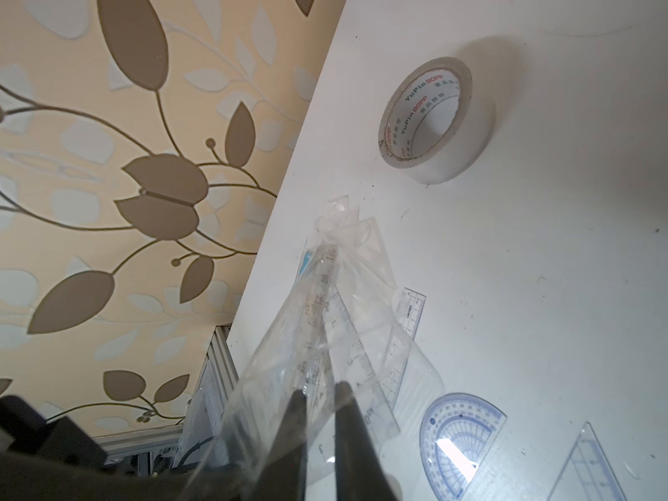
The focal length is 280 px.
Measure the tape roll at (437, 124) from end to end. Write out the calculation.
Actual span ≈ 10.0 cm
Edge pixels: (396, 90), (479, 154)
Span in the image = √((479 − 396)² + (154 − 90)²) = 105 px
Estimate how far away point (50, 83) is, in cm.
40.2
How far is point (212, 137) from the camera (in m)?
0.531
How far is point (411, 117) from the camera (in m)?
0.301
